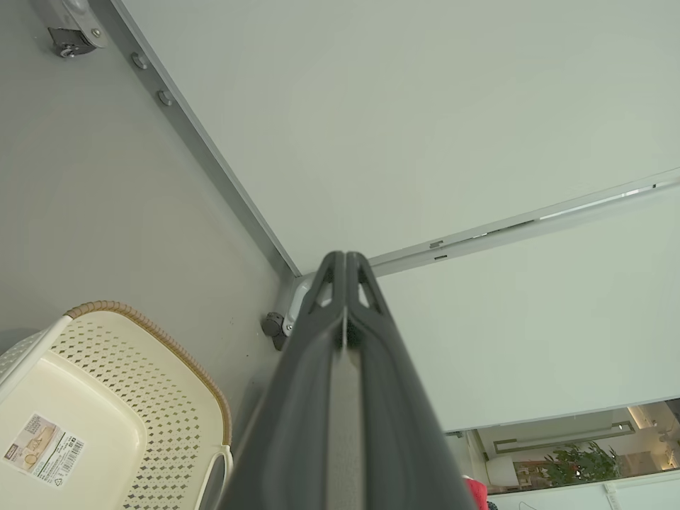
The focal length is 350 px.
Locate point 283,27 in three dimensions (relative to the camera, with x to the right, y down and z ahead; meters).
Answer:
(-0.107, -0.434, 0.636)

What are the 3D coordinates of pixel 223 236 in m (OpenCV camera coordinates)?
(-0.293, -0.048, 0.865)

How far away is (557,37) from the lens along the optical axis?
0.615 m

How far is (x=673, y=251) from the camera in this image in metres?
0.892

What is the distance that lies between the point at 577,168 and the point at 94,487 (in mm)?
1055

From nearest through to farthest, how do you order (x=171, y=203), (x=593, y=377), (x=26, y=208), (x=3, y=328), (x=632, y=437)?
(x=3, y=328)
(x=26, y=208)
(x=171, y=203)
(x=593, y=377)
(x=632, y=437)

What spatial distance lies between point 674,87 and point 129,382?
1.103 m

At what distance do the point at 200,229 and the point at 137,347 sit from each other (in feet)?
1.283

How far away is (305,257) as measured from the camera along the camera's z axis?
0.993 meters

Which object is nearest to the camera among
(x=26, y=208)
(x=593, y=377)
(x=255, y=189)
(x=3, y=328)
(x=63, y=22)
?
(x=3, y=328)

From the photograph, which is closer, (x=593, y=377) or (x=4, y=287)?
(x=4, y=287)

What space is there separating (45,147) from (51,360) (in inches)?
12.65

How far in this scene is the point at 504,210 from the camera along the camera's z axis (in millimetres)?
856

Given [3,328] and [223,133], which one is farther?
[223,133]

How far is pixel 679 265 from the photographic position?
3.005 feet

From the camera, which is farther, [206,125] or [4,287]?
[206,125]

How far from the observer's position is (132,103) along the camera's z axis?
27.28 inches

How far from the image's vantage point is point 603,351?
1.147 metres

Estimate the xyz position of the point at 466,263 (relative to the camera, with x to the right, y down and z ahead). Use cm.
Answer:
(35.3, 2.4, 97.3)

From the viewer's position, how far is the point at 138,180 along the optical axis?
65.9 cm

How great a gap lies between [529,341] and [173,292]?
1.080 m

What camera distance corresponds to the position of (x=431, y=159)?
78.5cm

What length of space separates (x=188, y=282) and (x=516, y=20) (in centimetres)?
80.3
